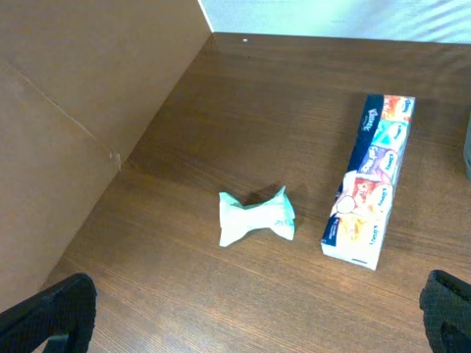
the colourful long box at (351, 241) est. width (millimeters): 66
